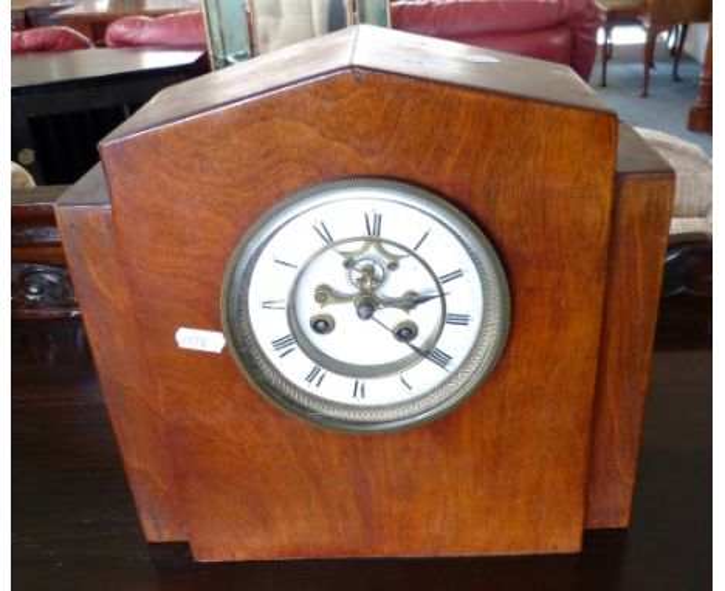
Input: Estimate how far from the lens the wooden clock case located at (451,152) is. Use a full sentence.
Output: The distance from the camera to the wooden clock case located at (451,152) is 553 millimeters.
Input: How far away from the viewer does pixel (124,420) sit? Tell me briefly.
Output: Measured from the camera, pixel (124,420) is 645 millimeters away.
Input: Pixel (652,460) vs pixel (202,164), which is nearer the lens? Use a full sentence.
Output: Comparing pixel (652,460) with pixel (202,164), the nearer to the camera is pixel (202,164).
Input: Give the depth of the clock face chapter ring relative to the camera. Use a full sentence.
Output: The camera depth at the clock face chapter ring is 588 millimeters.
